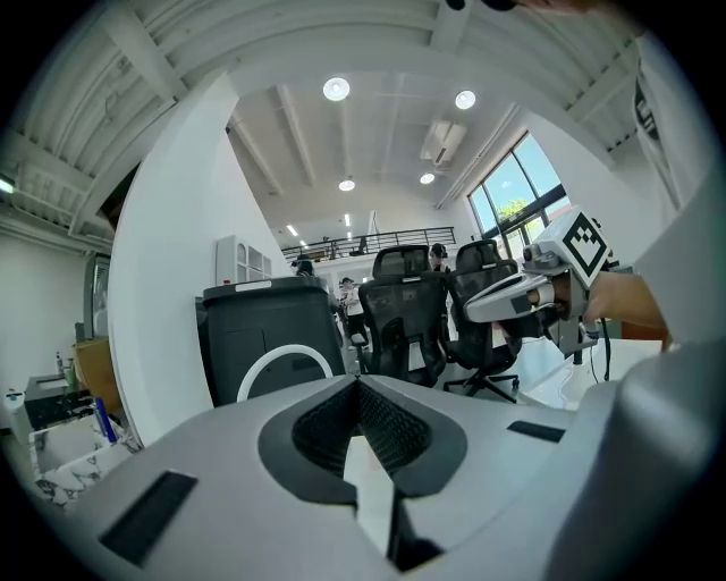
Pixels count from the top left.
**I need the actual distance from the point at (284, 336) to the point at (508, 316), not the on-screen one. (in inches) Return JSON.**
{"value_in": 23.9}

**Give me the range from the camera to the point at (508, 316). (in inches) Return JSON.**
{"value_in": 6.1}

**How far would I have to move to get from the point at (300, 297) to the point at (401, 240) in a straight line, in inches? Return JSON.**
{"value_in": 242.6}

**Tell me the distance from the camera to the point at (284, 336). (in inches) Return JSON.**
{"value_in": 22.0}

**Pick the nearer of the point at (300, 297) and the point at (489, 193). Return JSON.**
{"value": "point at (300, 297)"}

